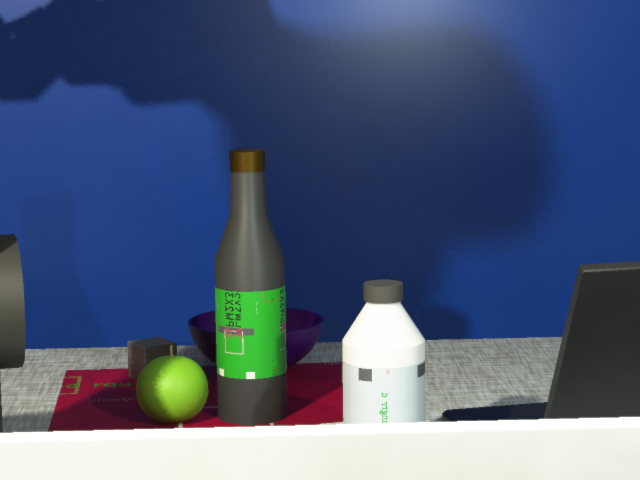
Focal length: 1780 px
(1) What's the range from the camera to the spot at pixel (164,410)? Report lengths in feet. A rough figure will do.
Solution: 5
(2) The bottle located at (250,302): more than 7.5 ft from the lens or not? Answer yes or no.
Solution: No.
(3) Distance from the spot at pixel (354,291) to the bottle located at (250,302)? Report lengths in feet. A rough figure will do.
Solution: 2
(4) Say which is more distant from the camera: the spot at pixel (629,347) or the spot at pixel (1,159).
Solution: spot at pixel (1,159)
